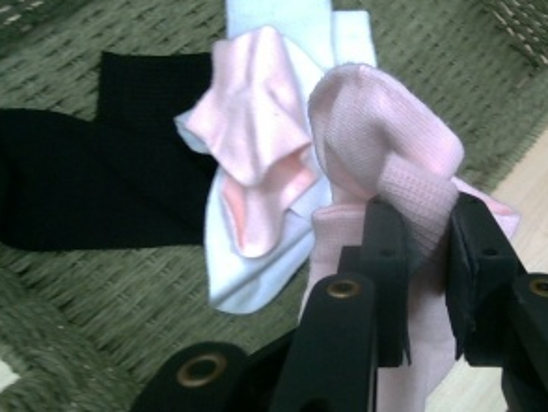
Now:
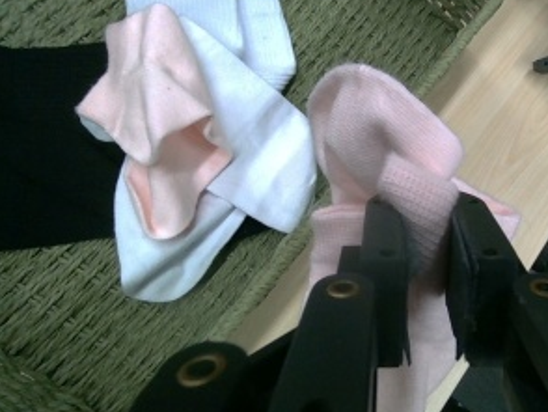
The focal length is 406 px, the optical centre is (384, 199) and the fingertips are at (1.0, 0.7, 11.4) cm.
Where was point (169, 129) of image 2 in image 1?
[276, 157]
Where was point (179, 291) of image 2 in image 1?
[255, 305]
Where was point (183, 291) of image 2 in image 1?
[259, 305]
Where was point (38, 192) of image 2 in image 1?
[134, 197]
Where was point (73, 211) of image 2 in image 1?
[161, 217]
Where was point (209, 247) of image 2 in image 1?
[285, 264]
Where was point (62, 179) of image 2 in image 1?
[157, 187]
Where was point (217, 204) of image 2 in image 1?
[298, 223]
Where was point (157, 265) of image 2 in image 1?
[241, 280]
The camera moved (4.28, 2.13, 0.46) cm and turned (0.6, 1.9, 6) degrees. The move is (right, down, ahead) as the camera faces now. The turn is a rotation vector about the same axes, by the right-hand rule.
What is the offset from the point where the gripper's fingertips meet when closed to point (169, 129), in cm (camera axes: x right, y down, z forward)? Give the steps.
Match in image 1: (276, 157)
Lens distortion: small
Without the rotation = (276, 157) rotated by (-0.6, -1.9, -6) degrees = (258, 173)
Disparity in x = 258 - 169 = 89 px
Pixels from centre = 258 - 384 = -126 px
Depth = (focal length × move right - pixels from centre × move ahead) / disparity = (406 × 4.28 - (-126) × 0.46) / 89 = (1737.68 - (-57.96)) / 89 = 1795.64 / 89 = 20.2 cm
Right of the camera = (x - centre x) × depth / focal length = (169 - 384) × 20.2 / 406 = -10.7 cm
Down from the camera = (y - centre y) × depth / focal length = (129 - 199) × 20.2 / 406 = -3.5 cm
From the fingertips = (right, down, depth) - fingertips = (-10.7, -3.5, 20.2) - (1.0, 0.7, 11.4) = (-11.7, -4.2, 8.8) cm
Between the fingers? no
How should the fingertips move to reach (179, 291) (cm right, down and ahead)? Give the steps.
Match in image 1: (255, 305)
Lens distortion: small
Without the rotation = (255, 305) rotated by (-0.6, -1.9, -6) degrees = (252, 325)
Disparity in x = 252 - 179 = 73 px
Pixels from centre = 252 - 384 = -132 px
Depth = (focal length × move right - pixels from centre × move ahead) / disparity = (406 × 4.28 - (-132) × 0.46) / 73 = (1737.68 - (-60.72)) / 73 = 1798.4 / 73 = 24.6 cm
Right of the camera = (x - centre x) × depth / focal length = (179 - 384) × 24.6 / 406 = -12.4 cm
Down from the camera = (y - centre y) × depth / focal length = (291 - 199) × 24.6 / 406 = 5.6 cm
From the fingertips = (right, down, depth) - fingertips = (-12.4, 5.6, 24.6) - (1.0, 0.7, 11.4) = (-13.4, 4.9, 13.2) cm
Between the fingers? no
